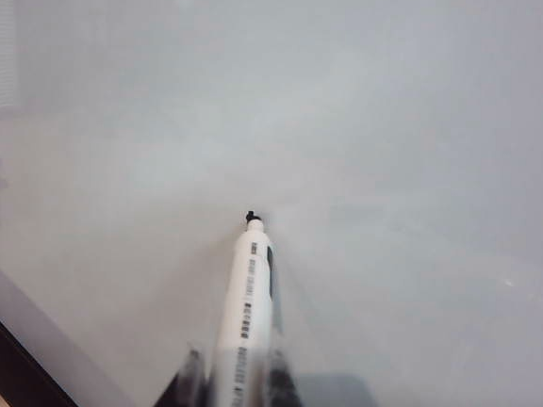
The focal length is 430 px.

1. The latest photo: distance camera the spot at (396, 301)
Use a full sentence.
Measured from the camera, the spot at (396, 301) is 161 millimeters away.
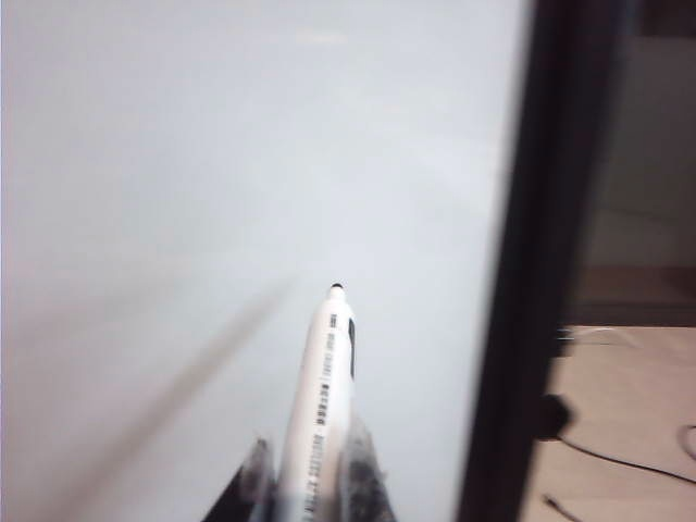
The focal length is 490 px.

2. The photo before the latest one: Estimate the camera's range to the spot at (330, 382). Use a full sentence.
The camera sees the spot at (330, 382) at a depth of 189 millimeters.
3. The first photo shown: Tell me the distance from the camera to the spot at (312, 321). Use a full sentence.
The spot at (312, 321) lies at roughly 186 millimeters from the camera.
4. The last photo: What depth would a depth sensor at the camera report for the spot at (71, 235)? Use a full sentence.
In camera coordinates, the spot at (71, 235) has a depth of 230 millimeters.
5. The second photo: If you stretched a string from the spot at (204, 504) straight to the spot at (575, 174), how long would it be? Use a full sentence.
The direct distance between the spot at (204, 504) and the spot at (575, 174) works out to 272 millimeters.
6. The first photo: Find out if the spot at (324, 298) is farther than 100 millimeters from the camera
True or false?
true
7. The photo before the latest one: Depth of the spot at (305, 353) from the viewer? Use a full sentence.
The photo places the spot at (305, 353) at a depth of 193 millimeters.
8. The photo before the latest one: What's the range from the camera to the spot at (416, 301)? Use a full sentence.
The photo places the spot at (416, 301) at a depth of 157 millimeters.
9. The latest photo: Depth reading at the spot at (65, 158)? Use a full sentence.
The spot at (65, 158) appears at a camera distance of 216 millimeters.
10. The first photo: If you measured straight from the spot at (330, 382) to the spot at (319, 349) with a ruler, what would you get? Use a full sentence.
The distance separating the spot at (330, 382) and the spot at (319, 349) is roughly 16 millimeters.
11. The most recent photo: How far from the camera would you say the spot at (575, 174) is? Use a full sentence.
The camera is separated from the spot at (575, 174) by 216 millimeters.
